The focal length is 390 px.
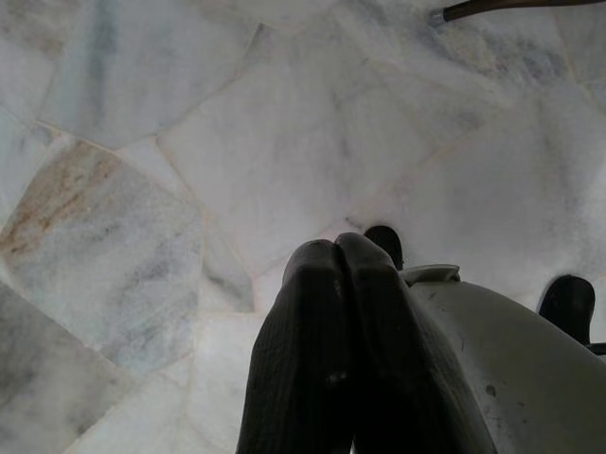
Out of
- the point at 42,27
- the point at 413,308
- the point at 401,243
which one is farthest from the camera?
the point at 42,27

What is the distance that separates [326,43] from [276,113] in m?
0.144

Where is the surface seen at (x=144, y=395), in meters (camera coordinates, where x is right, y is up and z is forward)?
(-0.289, -0.305, 0.683)

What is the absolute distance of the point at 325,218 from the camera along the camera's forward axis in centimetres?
65.0

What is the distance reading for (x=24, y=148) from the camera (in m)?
0.716

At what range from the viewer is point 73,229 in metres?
0.705

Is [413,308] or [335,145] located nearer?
[413,308]

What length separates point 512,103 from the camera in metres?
0.621

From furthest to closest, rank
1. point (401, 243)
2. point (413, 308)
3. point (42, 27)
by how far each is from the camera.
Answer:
1. point (42, 27)
2. point (401, 243)
3. point (413, 308)

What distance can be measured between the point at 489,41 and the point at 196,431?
83.4 cm

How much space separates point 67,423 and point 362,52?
33.29 inches

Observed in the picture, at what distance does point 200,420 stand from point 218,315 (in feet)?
0.623

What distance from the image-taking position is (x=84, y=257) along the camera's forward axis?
70.1 centimetres

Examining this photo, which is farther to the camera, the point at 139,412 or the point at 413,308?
the point at 139,412

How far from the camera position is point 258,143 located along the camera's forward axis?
26.15 inches

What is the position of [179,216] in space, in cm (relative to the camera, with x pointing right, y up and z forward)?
(-22.4, 1.8, 68.0)

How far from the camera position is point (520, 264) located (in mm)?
616

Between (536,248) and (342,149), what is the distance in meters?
0.353

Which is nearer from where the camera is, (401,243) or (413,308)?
(413,308)

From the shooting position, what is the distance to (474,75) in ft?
2.060

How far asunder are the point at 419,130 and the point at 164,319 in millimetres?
549

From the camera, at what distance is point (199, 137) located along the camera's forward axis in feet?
2.218

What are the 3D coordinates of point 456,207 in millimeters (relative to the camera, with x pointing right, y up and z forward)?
(247, 30, 626)
